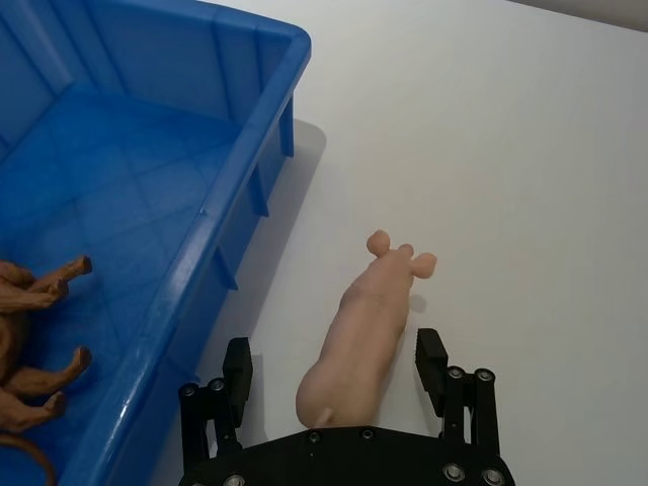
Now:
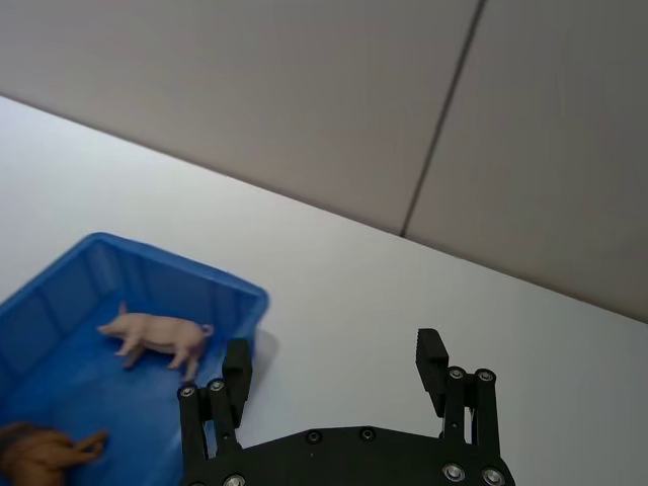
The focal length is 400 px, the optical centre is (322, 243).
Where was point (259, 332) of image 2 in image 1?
[298, 122]
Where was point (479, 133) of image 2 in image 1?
out of view
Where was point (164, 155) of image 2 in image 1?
out of view
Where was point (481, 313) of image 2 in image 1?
[607, 80]
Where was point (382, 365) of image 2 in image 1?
[477, 153]
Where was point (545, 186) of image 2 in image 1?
out of view
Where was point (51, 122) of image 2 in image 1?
out of view
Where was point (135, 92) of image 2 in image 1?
out of view
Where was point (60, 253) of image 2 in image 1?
out of view
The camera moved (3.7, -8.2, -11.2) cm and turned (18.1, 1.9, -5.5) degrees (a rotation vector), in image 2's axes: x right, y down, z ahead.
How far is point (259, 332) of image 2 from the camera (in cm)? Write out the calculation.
Same point in image 1: (298, 122)
Lens distortion: small
With the camera's turn undone = (298, 122) rotated by (-18.1, -1.9, 5.5) degrees = (291, 249)
Parallax in y = 249 - 332 = -83 px
Pixels from centre = 249 - 243 = 6 px
Depth = (focal length * move down - pixels from centre * move ahead) / parallax = (400 * (-8.2) - 6 * (-11.2)) / (-83) = (-3280 - (-67.2)) / (-83) = -3212.8 / (-83) = 38.7 cm
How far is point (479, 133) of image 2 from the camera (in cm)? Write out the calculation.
Same point in image 1: out of view, so can't triangulate
Depth: about 41.5 cm
